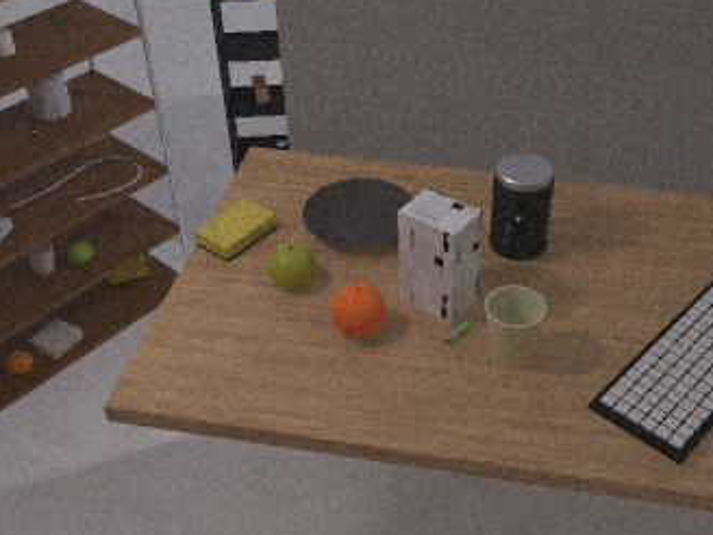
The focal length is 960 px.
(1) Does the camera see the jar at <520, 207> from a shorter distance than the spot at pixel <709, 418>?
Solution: No
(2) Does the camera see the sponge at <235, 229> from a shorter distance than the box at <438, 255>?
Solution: No
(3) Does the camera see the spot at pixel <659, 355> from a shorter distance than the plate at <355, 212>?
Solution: Yes
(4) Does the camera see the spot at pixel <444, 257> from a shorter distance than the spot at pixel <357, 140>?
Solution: Yes
